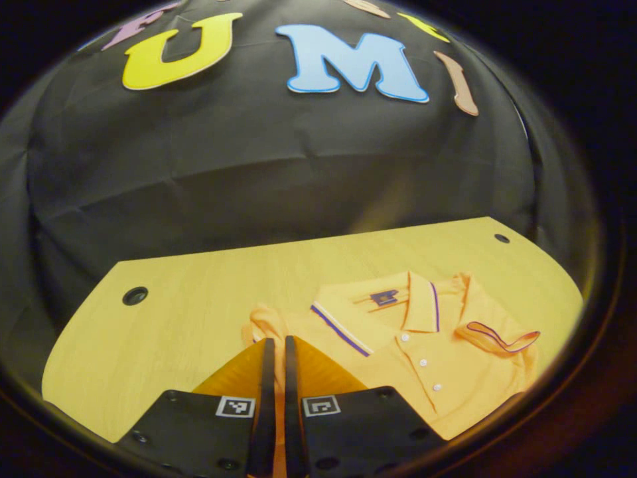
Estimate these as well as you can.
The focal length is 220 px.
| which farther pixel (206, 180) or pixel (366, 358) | pixel (206, 180) |
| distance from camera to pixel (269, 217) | 47 centimetres |
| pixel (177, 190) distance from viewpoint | 39 centimetres |
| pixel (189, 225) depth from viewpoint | 43 centimetres |
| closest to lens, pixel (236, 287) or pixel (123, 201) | pixel (236, 287) |
